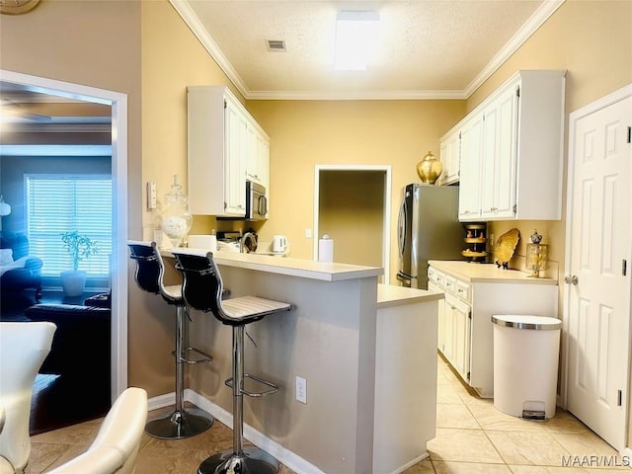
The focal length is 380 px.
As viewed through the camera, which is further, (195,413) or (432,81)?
(432,81)

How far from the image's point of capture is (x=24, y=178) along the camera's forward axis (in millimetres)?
6355

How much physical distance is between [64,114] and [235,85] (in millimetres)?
2193

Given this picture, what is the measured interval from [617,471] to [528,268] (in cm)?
147

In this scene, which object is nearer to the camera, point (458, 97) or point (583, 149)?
point (583, 149)

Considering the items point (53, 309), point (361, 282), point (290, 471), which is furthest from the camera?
point (53, 309)

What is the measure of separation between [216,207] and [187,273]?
1412mm

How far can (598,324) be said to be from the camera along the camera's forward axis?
7.68ft

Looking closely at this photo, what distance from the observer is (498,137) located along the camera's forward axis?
10.6ft

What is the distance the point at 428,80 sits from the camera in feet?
14.8

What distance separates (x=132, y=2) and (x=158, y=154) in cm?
98

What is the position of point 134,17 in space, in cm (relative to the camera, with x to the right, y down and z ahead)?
(-120, -145, 252)

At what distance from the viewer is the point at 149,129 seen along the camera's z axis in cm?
267

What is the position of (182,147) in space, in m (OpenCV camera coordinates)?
(-1.10, -0.73, 3.12)

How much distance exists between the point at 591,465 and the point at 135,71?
3.59m

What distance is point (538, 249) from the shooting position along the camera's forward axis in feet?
9.69

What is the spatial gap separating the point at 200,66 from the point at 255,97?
1637 millimetres

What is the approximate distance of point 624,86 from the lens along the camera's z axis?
2168 mm

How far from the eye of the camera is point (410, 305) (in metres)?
1.97

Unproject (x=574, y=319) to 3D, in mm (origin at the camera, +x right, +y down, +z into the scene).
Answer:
(1758, 561, 2598)

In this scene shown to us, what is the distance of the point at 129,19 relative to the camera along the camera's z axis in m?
2.51

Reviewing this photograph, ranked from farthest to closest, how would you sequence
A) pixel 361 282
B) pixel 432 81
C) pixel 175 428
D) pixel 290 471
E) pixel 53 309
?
pixel 432 81, pixel 53 309, pixel 175 428, pixel 290 471, pixel 361 282

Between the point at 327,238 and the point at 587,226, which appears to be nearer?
the point at 327,238
